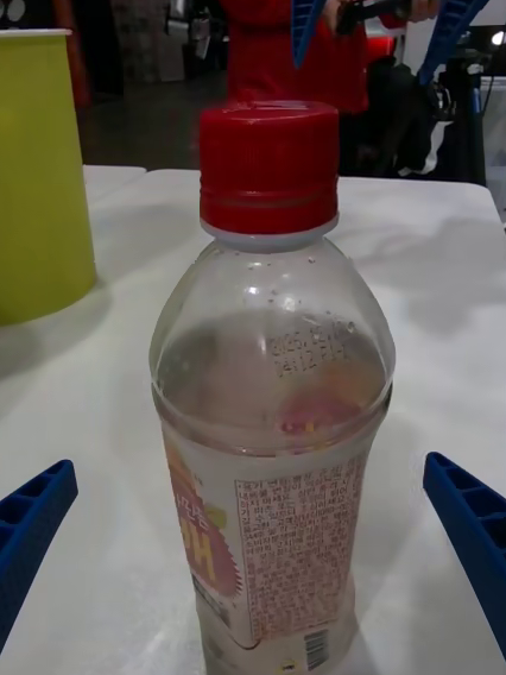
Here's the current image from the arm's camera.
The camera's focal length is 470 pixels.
> Find the depth of the bottle at (269, 408). Reply in plain English.
The bottle at (269, 408) has a depth from the camera of 105 millimetres.
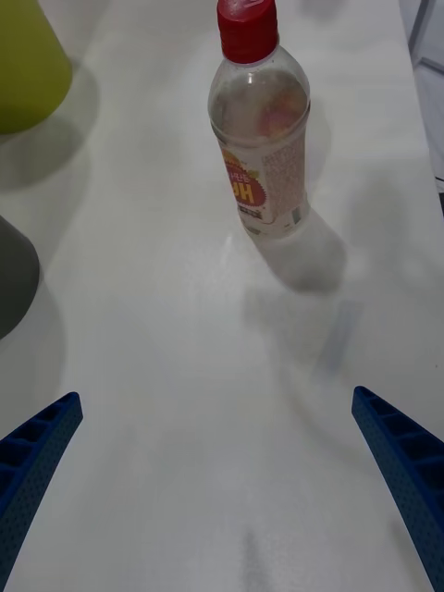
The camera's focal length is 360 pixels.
> Find the depth of the bottle at (259, 138). Reply in plain English.
The bottle at (259, 138) has a depth from the camera of 231 millimetres.
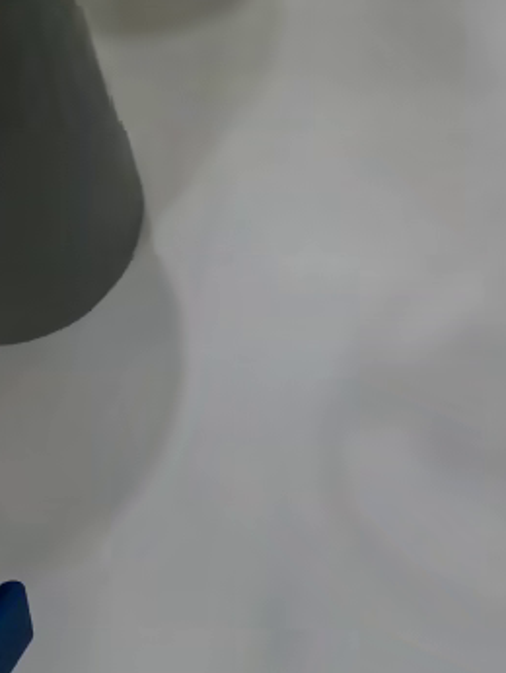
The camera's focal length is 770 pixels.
> Find the depth of the surface at (139, 590). Reply in plain English.
The surface at (139, 590) has a depth from the camera of 379 millimetres.
